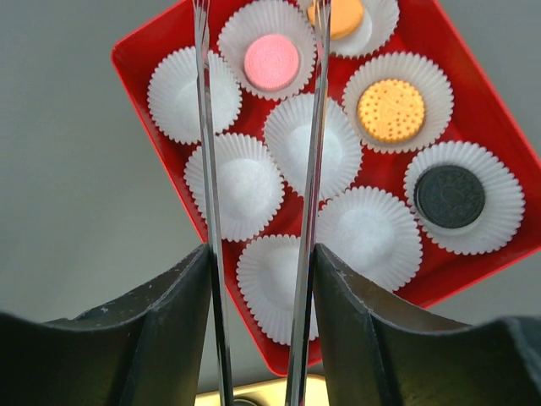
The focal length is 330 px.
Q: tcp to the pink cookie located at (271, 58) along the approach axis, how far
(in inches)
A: 6.7 inches
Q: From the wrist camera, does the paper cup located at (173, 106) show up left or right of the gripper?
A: left
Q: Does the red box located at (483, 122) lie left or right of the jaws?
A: right
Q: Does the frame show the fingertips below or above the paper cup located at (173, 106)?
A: below
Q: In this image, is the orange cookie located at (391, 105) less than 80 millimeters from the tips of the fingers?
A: no
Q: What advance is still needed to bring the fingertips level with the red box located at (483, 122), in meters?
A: 0.098 meters
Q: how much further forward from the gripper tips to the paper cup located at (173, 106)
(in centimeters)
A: 14.2 centimeters
